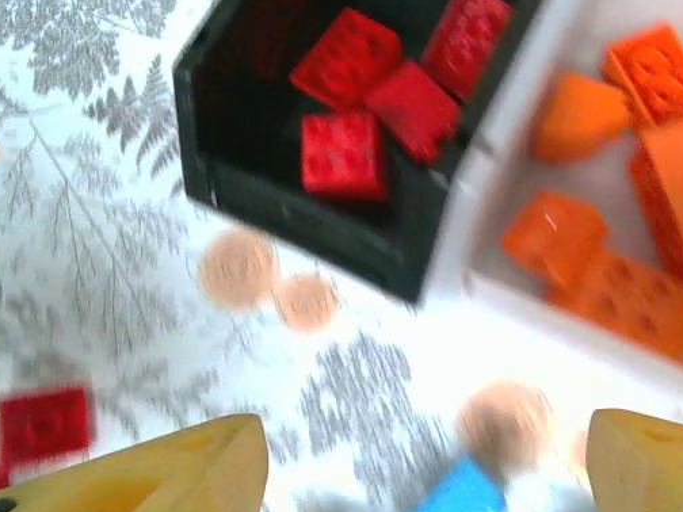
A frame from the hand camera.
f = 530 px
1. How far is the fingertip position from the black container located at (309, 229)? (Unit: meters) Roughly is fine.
0.14 meters
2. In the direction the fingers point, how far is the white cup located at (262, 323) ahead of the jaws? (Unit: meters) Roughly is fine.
White cup not found
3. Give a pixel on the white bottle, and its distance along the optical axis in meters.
Not in frame
